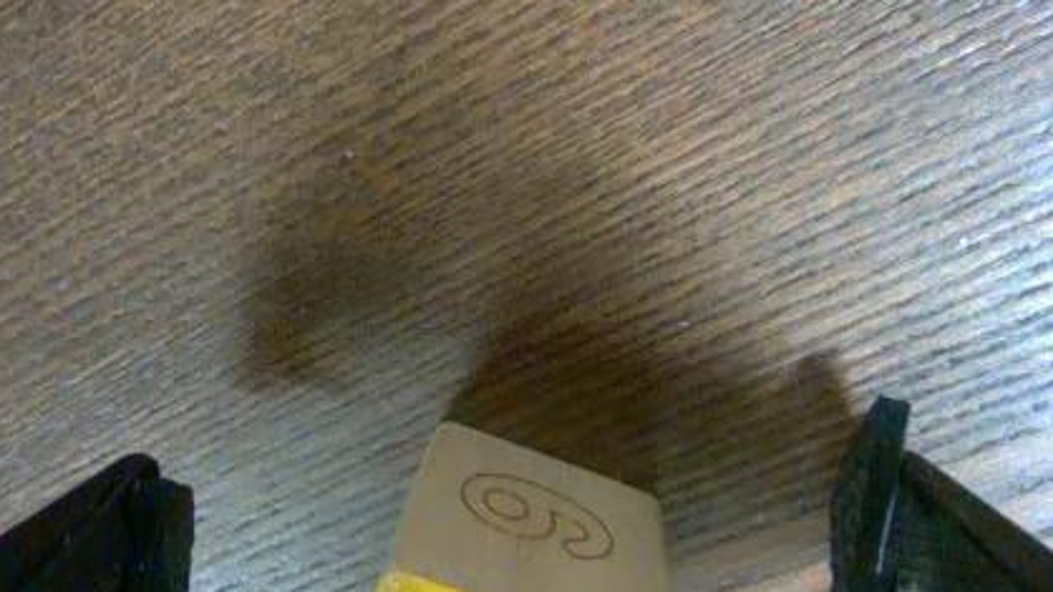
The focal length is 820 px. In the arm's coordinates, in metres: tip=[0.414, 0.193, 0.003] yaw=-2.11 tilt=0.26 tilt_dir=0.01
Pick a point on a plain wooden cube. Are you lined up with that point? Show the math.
Plain wooden cube: at (522, 578)
Going straight down, the gripper lands at: (467, 507)
Offset right in the image ~ 0.008 m
Offset up in the image ~ 0.001 m
Image right, in the arm's axes = (cos(yaw), sin(yaw)) = (cos(-2.11), sin(-2.11)) = (-0.513, -0.858)
Image up, in the arm's axes = (-sin(yaw), cos(yaw)) = (0.858, -0.513)
Move = offset right * image right + offset up * image up = 0.008 * (-0.513, -0.858) + 0.001 * (0.858, -0.513) = (-0.003, -0.007) m
Target = tip + move = (0.414, 0.193) + (-0.003, -0.007) = (0.411, 0.186) m
Length of the move = sqrt((-0.003)**2 + (-0.007)**2) = 0.008 m
Lined up (within 0.02 m)? 0.008 < 0.02, so yes
